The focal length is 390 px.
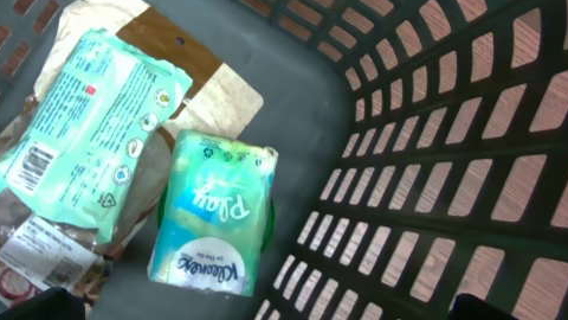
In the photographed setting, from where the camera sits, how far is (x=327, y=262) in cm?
22.8

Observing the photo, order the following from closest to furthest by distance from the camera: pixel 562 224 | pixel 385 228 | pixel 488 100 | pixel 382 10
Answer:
pixel 562 224, pixel 488 100, pixel 385 228, pixel 382 10

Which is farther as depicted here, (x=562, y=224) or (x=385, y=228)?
(x=385, y=228)

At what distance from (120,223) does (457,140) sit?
0.201m

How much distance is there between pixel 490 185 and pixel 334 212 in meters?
0.122

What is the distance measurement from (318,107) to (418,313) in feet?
0.651

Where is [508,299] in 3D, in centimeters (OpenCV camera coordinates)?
(6.5, 4.0, 11.3)

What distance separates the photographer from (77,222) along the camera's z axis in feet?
0.751

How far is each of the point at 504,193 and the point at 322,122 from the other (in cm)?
18.6

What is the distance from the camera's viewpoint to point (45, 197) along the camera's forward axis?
21.7cm

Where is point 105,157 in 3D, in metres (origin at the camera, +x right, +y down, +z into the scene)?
(-0.110, -0.002, 0.230)

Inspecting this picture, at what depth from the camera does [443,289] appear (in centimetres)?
13.7

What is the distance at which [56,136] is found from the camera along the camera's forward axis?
8.72 inches

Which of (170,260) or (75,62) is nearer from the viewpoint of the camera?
(170,260)

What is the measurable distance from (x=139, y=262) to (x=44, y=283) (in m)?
0.063

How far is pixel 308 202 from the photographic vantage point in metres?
0.297

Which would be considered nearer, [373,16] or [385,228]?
[385,228]

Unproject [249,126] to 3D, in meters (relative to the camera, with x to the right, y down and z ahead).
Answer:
(-0.027, -0.026, 0.300)

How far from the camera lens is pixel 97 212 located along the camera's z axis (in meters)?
0.227

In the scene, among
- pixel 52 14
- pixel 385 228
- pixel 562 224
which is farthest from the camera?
pixel 52 14

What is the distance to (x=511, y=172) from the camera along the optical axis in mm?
139

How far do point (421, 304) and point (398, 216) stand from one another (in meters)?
0.054

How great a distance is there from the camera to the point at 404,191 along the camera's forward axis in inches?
7.69
